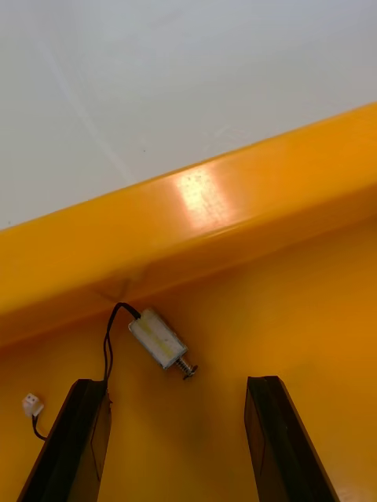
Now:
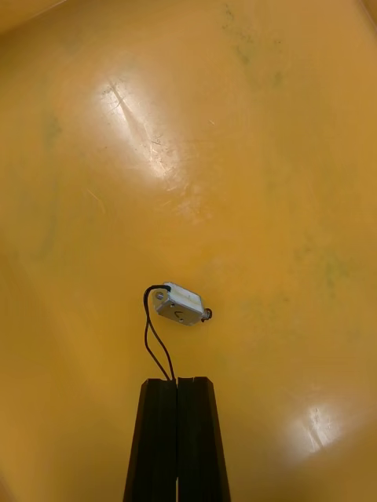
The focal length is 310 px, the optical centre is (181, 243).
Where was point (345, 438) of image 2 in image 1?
out of view
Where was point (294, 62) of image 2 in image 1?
out of view
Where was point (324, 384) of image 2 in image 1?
out of view
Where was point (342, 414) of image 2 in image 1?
out of view
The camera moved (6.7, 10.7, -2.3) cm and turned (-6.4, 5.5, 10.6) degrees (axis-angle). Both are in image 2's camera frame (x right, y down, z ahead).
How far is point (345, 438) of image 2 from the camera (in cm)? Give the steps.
In image 1: out of view, so can't triangulate
Depth by eye ≈ 14.8 cm
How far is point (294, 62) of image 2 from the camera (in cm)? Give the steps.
In image 1: out of view, so can't triangulate
Depth by eye ≈ 15.3 cm
